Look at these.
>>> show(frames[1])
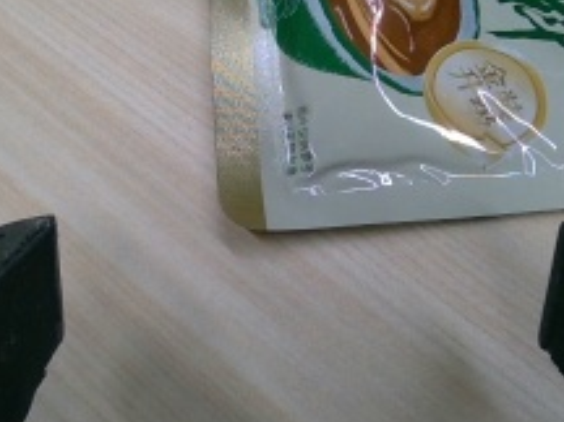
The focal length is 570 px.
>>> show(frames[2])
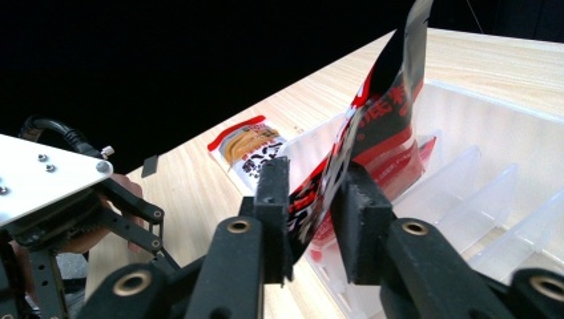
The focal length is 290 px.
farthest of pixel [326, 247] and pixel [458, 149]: pixel [458, 149]
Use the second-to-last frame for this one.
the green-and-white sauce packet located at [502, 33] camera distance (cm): 14.3
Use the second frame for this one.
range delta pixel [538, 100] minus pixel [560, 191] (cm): 14.3
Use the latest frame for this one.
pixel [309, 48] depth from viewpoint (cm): 108.7
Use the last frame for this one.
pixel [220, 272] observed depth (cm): 5.6
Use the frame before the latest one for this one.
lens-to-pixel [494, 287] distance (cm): 12.4
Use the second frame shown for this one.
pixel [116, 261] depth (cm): 30.0
